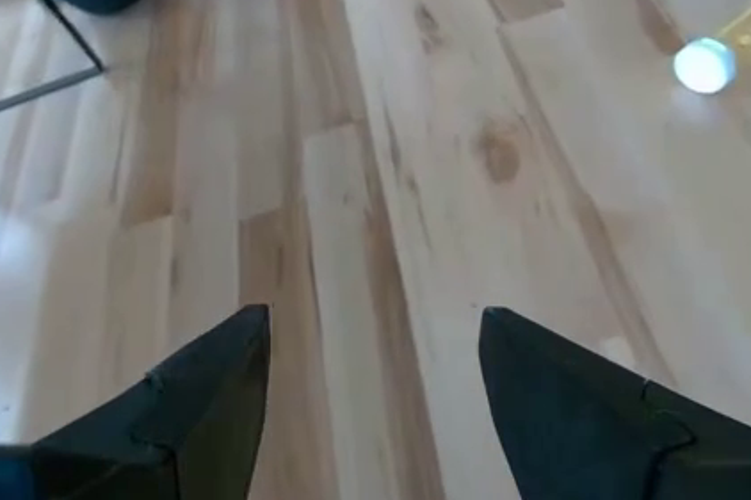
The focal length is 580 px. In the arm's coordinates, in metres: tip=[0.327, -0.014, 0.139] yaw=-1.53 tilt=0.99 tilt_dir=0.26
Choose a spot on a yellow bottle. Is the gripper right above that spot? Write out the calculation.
Yellow bottle: pixel (742, 45)
Spot straight below the gripper: (480, 491)
Error right in the image ≈ 0.166 m
Error up in the image ≈ 0.206 m
Image right, in the arm's axes = (cos(yaw), sin(yaw)) = (cos(-1.53), sin(-1.53)) = (0.041, -0.999)
Image up, in the arm's axes = (-sin(yaw), cos(yaw)) = (0.999, 0.041)
Move = error right × image right + error up × image up = 0.166 × (0.041, -0.999) + 0.206 × (0.999, 0.041) = (0.213, -0.157) m
New position = tip + move = (0.327, -0.014) + (0.213, -0.157) = (0.540, -0.171) m
Length of the move = √(0.213² + (-0.157)²) = 0.265 m
Lined up (within 0.02 m)? 0.265 ≥ 0.02, so no
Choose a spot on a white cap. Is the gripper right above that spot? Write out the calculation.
White cap: pixel (707, 59)
Spot straight below the gripper: (480, 491)
Error right in the image ≈ 0.139 m
Error up in the image ≈ 0.183 m
Image right, in the arm's axes = (cos(yaw), sin(yaw)) = (cos(-1.53), sin(-1.53)) = (0.041, -0.999)
Image up, in the arm's axes = (-sin(yaw), cos(yaw)) = (0.999, 0.041)
Move = error right × image right + error up × image up = 0.139 × (0.041, -0.999) + 0.183 × (0.999, 0.041) = (0.189, -0.131) m
New position = tip + move = (0.327, -0.014) + (0.189, -0.131) = (0.516, -0.145) m
Length of the move = √(0.189² + (-0.131)²) = 0.230 m
Lined up (within 0.02 m)? 0.230 ≥ 0.02, so no
